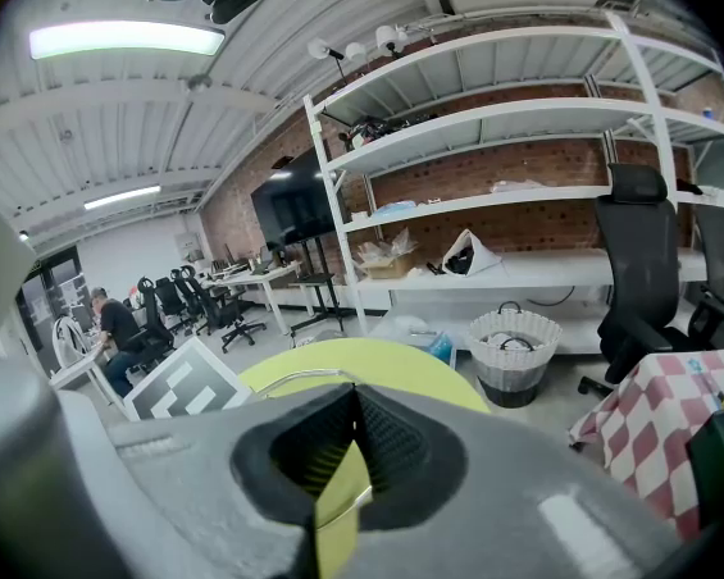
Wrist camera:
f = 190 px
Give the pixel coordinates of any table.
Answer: (x=419, y=360)
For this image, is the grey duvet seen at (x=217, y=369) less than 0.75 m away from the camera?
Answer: not visible
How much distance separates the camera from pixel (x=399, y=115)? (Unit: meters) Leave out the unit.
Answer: 1.27
